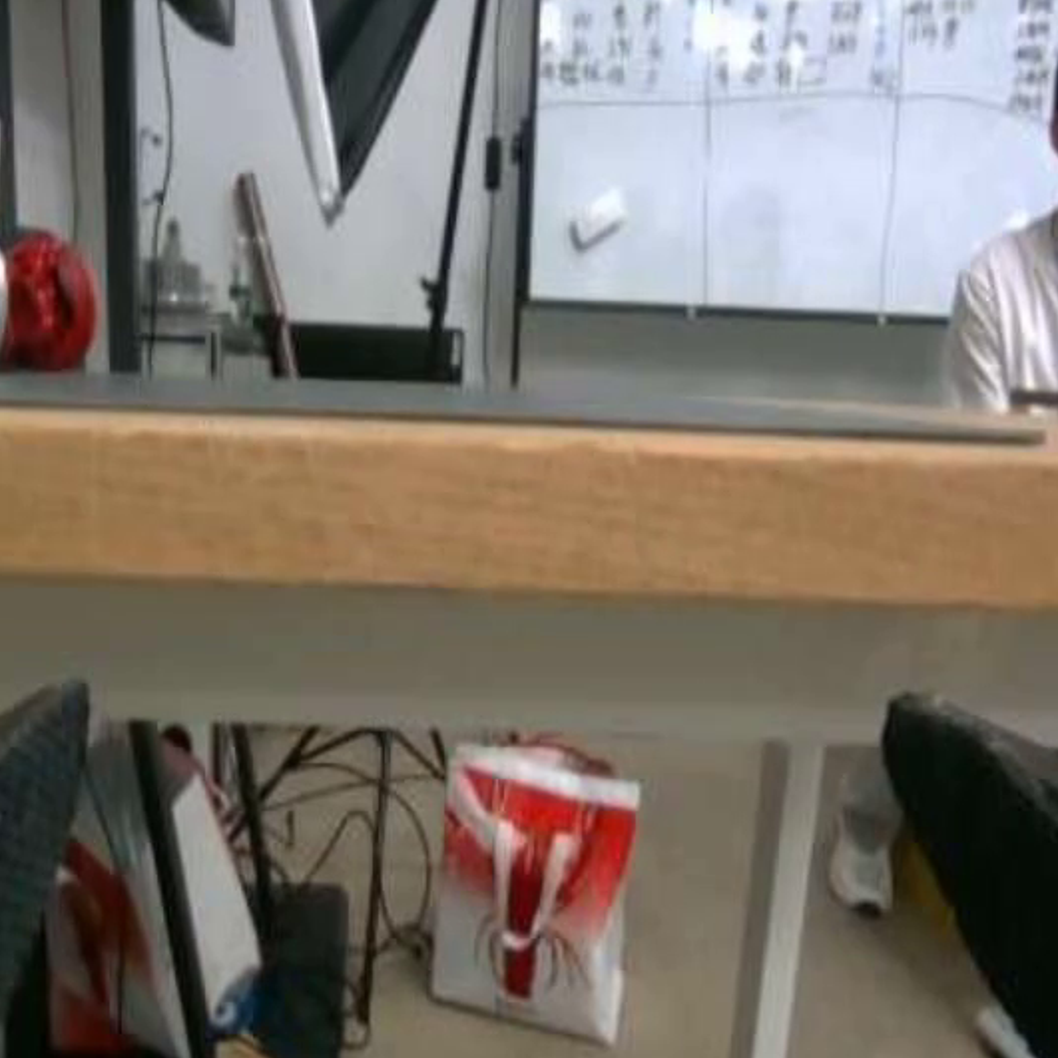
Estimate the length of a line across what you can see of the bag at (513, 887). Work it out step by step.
Actual size ≈ 27.6 cm
Edge pixels: (442, 882), (623, 897)
Apparent size = sqrt((623 - 442)^2 + (897 - 882)^2) = 182 px
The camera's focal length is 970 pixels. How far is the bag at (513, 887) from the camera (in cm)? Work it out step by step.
Distance from the camera = focal length * actual size / apparent size = 970 * 27.6 / 182 = 147.1 cm
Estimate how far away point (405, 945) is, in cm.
170.3
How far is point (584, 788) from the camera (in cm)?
145.2
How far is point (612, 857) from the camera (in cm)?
144.1
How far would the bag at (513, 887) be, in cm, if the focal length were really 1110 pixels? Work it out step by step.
Distance from the camera = focal length * actual size / apparent size = 1110 * 27.6 / 182 = 168.3 cm
